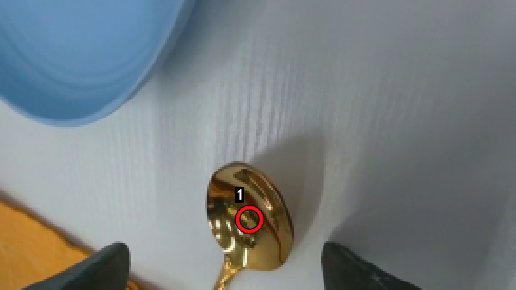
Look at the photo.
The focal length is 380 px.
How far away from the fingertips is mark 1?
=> 1.8 cm
